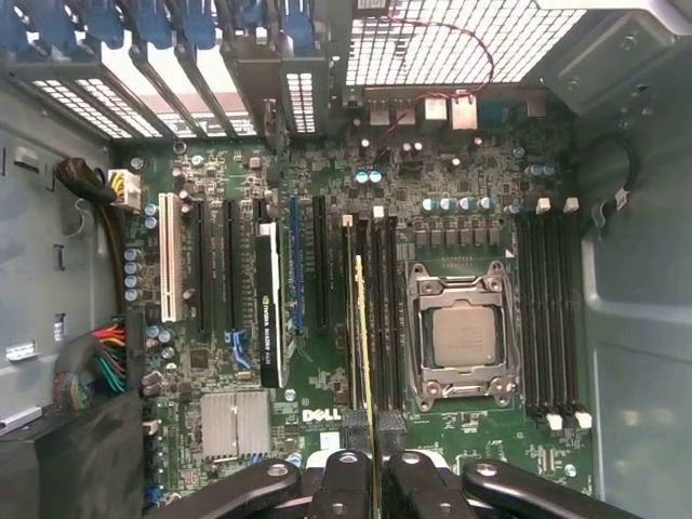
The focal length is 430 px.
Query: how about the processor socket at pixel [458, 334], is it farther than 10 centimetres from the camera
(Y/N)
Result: Y
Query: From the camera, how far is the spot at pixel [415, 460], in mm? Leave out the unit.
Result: 109
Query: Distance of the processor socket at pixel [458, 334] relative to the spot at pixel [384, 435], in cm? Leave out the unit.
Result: 17.0
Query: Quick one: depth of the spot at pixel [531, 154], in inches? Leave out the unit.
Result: 12.2
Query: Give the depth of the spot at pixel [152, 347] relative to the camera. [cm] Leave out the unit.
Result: 29.0
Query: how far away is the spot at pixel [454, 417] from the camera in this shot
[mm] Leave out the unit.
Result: 300
